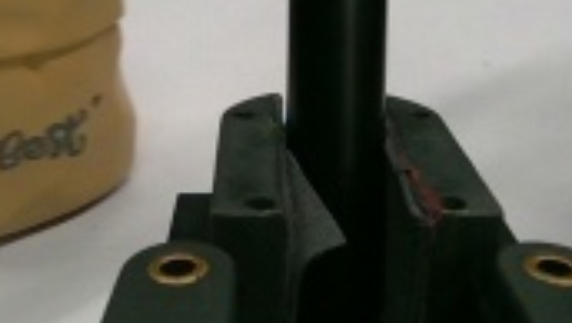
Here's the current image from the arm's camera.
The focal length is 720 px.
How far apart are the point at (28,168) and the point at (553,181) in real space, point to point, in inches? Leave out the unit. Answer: 6.8
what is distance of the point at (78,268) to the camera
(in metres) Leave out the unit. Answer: 0.202
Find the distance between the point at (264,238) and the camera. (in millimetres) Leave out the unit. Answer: 69
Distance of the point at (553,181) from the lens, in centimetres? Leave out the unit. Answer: 25.2
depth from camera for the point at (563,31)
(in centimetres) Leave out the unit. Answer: 35.9
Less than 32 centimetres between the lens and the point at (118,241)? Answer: Yes.
